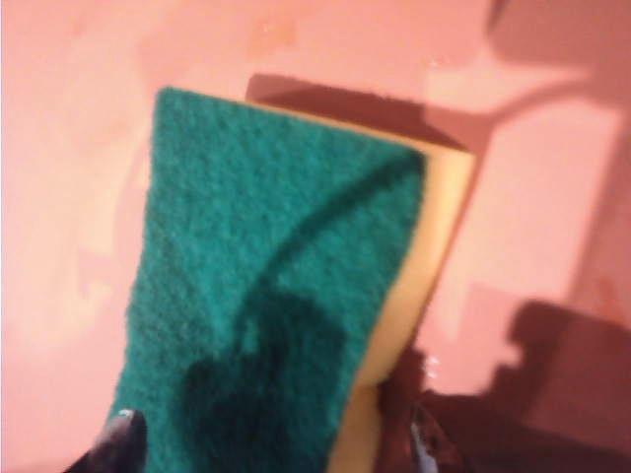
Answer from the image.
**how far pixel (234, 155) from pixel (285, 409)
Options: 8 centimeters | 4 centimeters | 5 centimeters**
5 centimeters

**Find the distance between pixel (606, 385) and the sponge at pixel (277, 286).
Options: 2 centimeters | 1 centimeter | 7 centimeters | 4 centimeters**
7 centimeters

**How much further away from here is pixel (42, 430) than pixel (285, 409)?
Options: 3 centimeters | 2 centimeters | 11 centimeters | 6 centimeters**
11 centimeters

